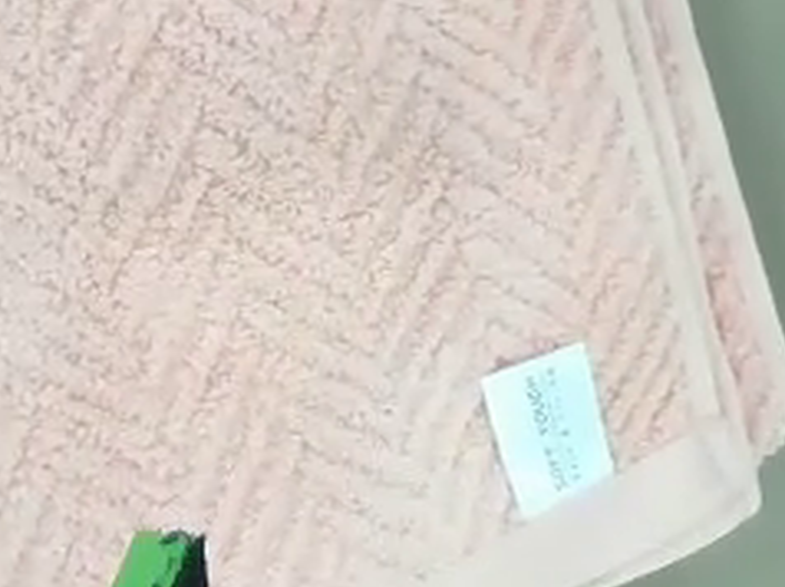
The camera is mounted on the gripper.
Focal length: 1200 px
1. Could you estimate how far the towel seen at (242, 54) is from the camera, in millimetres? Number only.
240
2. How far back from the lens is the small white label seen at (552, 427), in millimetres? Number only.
275
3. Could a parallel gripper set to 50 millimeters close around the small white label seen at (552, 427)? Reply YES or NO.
YES
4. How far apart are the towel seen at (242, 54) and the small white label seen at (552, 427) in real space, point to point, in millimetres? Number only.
110
